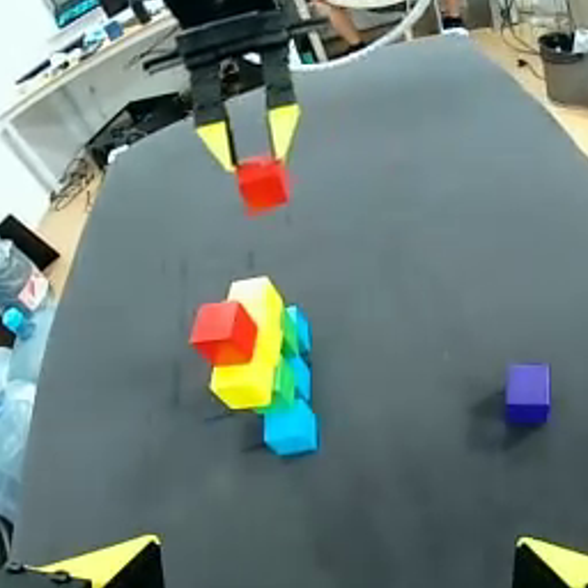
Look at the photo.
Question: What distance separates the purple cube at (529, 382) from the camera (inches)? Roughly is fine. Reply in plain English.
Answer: Maybe 12 in.

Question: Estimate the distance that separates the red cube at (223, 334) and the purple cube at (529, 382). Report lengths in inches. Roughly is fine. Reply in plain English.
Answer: It's about 8 in.

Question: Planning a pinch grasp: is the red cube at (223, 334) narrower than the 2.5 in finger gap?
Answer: yep

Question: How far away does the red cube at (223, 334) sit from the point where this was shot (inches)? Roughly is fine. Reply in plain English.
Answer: Maybe 11 in.

